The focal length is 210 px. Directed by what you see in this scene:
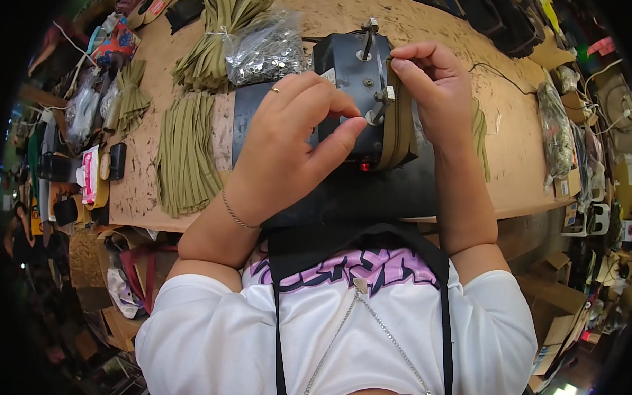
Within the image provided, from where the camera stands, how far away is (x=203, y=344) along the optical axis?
0.123 meters

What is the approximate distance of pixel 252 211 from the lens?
183 millimetres

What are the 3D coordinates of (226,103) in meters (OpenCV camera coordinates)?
(-0.202, -0.209, 0.413)

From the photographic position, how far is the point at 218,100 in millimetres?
415

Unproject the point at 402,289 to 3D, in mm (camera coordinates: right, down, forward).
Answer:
(91, 98, 198)

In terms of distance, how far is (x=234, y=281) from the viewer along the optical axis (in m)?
0.242

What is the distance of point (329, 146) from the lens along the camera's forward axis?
16.3 centimetres

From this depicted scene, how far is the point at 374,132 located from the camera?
0.233 metres

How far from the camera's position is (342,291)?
199mm

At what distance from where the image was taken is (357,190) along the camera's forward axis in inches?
14.92

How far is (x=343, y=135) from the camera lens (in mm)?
161

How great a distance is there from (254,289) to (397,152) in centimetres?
21.7

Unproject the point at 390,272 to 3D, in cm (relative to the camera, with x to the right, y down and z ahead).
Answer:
(8.4, 8.6, 22.2)

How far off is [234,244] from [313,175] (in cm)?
12.9
